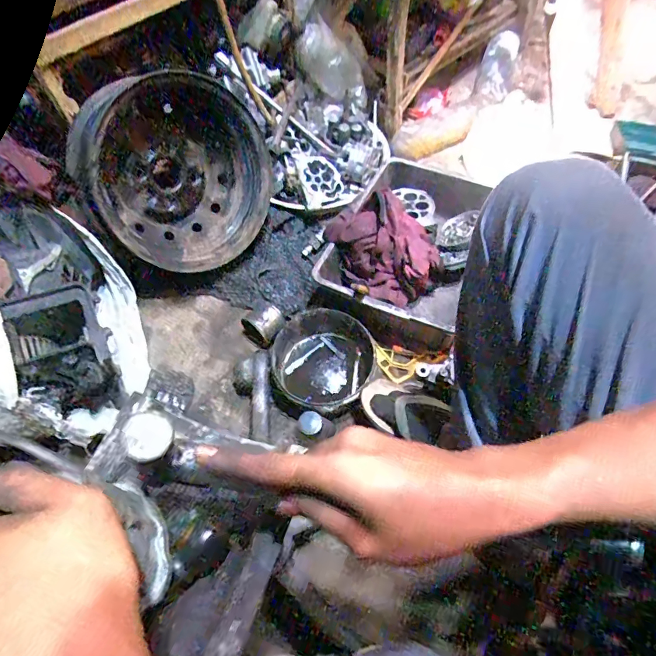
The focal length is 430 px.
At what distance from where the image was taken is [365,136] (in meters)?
1.077

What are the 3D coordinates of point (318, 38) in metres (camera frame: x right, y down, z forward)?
(-0.022, -0.691, 1.037)

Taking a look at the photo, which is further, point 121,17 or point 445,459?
point 121,17

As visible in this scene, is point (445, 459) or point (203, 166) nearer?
point (445, 459)

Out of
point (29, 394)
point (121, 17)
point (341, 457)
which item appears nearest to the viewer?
point (341, 457)

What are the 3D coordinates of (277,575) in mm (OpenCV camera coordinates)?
(-37, 181, 316)

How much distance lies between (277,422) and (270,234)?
443 mm

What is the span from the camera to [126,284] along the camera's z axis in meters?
0.837

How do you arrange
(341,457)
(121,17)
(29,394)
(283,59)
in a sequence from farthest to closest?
(283,59) → (121,17) → (29,394) → (341,457)

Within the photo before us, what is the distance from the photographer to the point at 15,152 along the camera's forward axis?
2.224 ft

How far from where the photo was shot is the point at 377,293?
850 millimetres

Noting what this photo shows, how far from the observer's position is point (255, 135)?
3.045 feet

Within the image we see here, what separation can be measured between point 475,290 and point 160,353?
2.190 ft

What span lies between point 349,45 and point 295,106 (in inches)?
8.08

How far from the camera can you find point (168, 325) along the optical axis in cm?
92.7

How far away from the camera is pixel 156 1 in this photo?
31.73 inches

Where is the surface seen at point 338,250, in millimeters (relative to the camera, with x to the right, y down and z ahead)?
(21, -149, 836)

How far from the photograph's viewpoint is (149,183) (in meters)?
0.913

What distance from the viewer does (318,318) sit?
0.904 meters

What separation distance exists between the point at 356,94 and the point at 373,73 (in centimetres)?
7.6

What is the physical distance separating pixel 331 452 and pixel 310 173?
0.862m

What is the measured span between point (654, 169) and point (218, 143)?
90.4cm

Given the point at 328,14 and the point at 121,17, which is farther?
the point at 328,14
